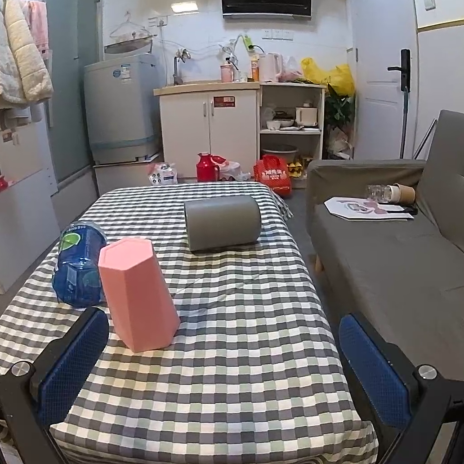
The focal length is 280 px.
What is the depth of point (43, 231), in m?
1.378
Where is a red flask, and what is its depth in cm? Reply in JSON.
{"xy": [207, 168], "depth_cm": 165.9}
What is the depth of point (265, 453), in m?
0.149
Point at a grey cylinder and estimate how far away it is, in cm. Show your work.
Position in the image: (219, 221)
Edge pixels: (186, 226), (260, 217)
Apparent span = sqrt((260 - 186)**2 + (226 - 217)**2) = 75 px
Real span ~ 10.2 cm
Distance from the camera = focal length * real span / apparent span = 280 * 10.2 / 75 = 38.1 cm
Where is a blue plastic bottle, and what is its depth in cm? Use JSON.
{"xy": [77, 280], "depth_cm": 27.2}
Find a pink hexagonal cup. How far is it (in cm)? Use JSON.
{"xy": [144, 317], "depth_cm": 22.7}
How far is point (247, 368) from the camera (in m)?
0.222
